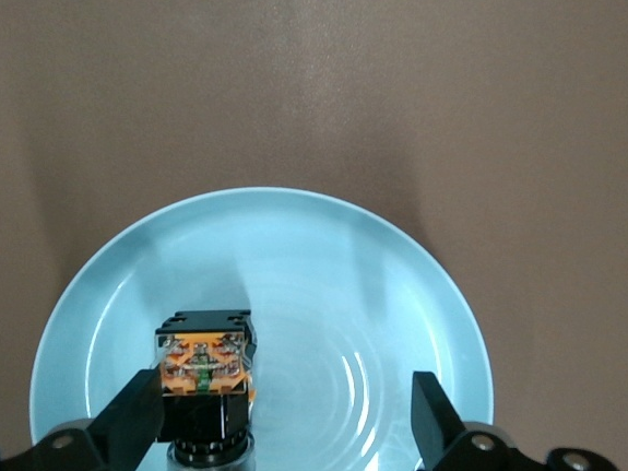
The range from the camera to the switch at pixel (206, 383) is 15.7 centimetres.
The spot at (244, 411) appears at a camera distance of 16.1 centimetres.
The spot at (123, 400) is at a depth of 12.7 centimetres.
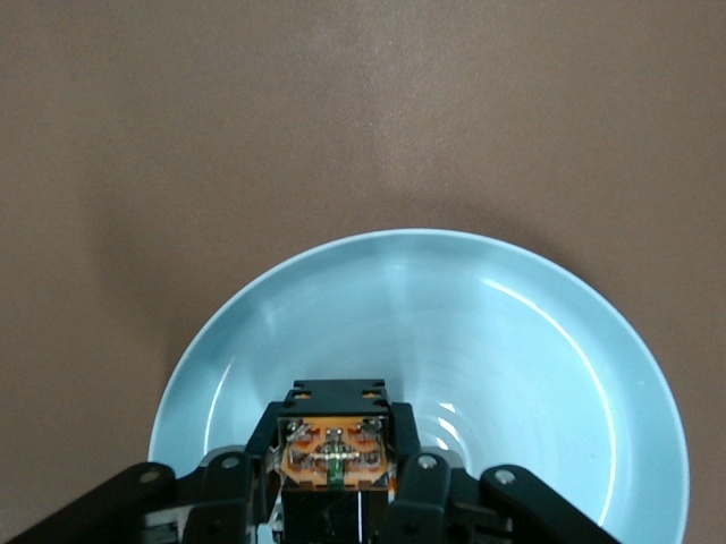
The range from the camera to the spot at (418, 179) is 15.6 centimetres.
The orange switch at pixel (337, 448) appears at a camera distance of 13.4 centimetres.
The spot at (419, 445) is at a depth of 13.0 centimetres.
